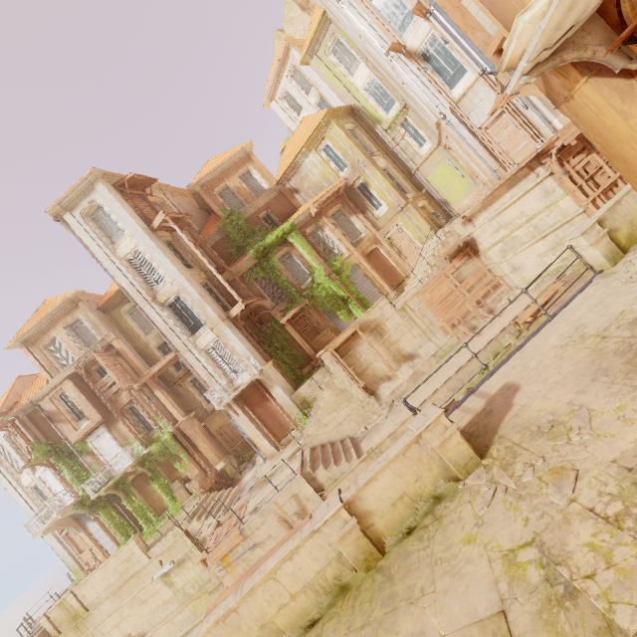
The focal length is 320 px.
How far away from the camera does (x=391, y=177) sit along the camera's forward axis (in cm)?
2386

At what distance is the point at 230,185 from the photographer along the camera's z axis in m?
25.6

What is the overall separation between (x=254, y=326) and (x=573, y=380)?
18.8 metres

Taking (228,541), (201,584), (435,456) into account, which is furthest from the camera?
(201,584)

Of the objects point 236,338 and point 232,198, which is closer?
point 236,338

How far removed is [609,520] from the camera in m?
3.49

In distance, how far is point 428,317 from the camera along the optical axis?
17.8 metres

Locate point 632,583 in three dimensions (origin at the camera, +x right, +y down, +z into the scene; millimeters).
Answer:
(2888, 2440, 2930)

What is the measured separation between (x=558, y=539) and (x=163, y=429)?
81.1 ft

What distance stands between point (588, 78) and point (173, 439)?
86.7 ft

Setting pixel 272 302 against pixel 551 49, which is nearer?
pixel 551 49

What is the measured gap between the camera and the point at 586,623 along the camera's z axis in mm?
2947

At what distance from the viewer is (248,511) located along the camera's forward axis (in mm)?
15031

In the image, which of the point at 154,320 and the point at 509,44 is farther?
the point at 154,320

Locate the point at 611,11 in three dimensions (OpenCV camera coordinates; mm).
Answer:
(2691, -2819, 2924)

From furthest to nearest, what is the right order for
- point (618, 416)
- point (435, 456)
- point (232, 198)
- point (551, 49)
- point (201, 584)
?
point (232, 198) > point (201, 584) > point (435, 456) > point (618, 416) > point (551, 49)

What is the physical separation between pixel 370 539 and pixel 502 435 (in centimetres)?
299

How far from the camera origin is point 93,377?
77.3 ft

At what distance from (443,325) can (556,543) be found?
14568mm

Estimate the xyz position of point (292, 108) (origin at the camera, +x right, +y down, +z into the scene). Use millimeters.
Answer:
(-2774, -22037, 33500)

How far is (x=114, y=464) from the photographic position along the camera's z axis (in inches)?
907

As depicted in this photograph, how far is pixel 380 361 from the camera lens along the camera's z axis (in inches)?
691

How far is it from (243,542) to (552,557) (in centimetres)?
1366
